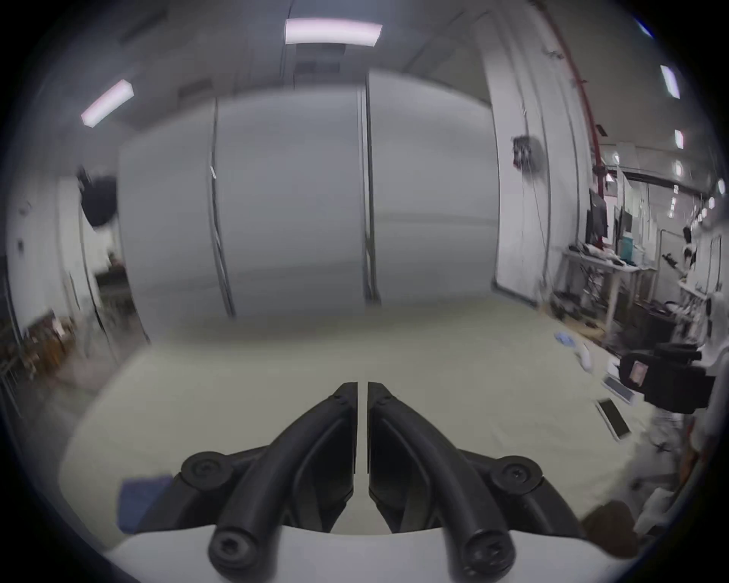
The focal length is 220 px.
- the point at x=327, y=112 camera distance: 1.13 m
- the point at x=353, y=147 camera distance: 1.25 m
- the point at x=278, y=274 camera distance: 1.40 m
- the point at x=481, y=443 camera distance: 0.37 m
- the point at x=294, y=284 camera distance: 1.44 m
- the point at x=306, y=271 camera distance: 1.43 m
